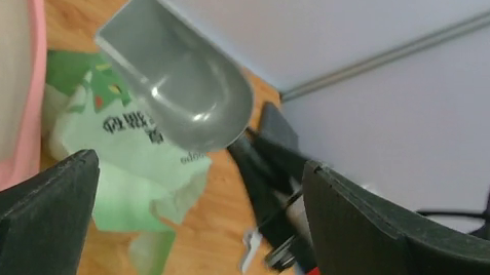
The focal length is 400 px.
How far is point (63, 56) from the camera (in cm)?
55.2
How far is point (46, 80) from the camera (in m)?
0.53
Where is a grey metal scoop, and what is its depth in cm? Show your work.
Position in the image: (197, 95)
Edges: (119, 11), (235, 139)
Span in pixels = sqrt((235 - 119)**2 + (139 - 11)**2) = 173 px
Actual span ~ 13.6 cm
Distance = focal length * actual span / span in pixels = 400 * 13.6 / 173 = 31.4 cm
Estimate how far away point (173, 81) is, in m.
0.33
